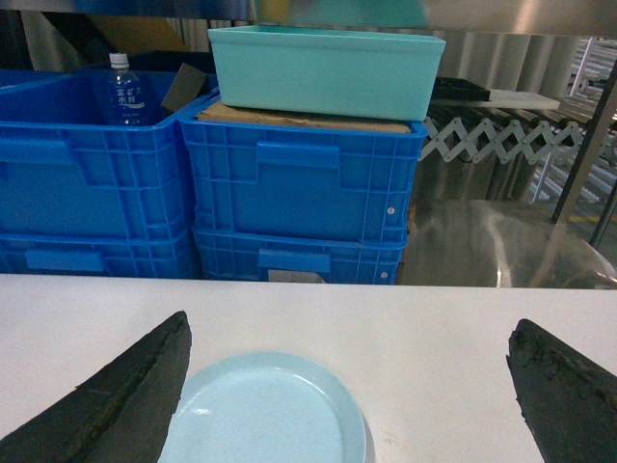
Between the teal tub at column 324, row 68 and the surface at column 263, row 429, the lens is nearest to the surface at column 263, row 429.
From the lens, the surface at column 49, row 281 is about 523 mm away.
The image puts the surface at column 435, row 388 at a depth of 395 mm.
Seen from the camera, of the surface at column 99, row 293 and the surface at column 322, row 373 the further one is the surface at column 99, row 293.
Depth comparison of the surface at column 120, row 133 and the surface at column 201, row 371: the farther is the surface at column 120, row 133.
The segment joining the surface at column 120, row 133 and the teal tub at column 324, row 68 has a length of 267 mm.
